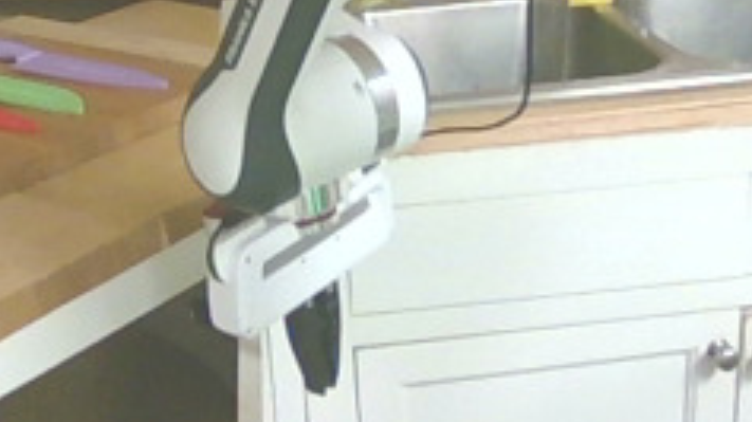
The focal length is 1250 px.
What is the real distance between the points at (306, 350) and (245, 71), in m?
0.329
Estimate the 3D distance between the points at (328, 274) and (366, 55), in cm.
22.7
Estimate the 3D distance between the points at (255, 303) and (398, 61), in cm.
22.2
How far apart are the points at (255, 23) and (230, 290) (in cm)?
24.9
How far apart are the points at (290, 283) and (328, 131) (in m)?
0.194
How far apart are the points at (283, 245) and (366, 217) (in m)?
0.101
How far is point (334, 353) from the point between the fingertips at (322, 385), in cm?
3.3
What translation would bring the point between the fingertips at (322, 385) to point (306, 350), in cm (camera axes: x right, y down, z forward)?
-1.4, -3.4, -2.7
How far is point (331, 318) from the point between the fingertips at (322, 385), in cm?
6.3
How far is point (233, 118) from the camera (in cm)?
80.8
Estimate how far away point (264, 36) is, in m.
0.772
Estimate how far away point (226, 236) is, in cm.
94.6
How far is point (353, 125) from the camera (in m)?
0.847
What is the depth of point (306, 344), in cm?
103.5
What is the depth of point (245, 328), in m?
0.955
